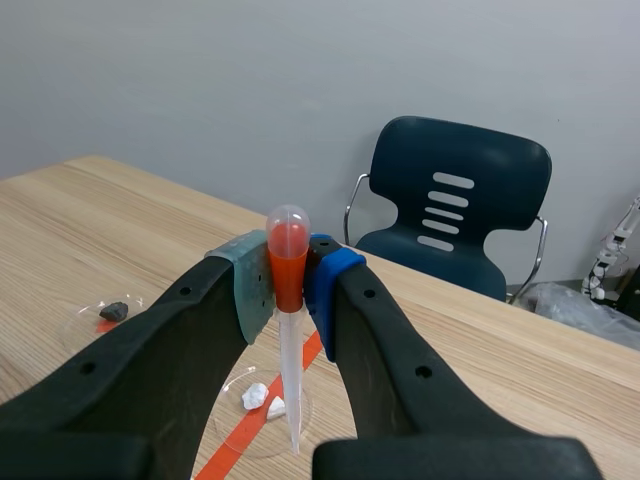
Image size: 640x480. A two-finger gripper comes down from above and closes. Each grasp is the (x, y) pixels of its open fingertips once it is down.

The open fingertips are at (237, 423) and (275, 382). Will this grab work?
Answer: Yes

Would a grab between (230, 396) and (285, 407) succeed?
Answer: No

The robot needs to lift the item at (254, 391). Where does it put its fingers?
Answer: [[233, 429], [275, 376]]

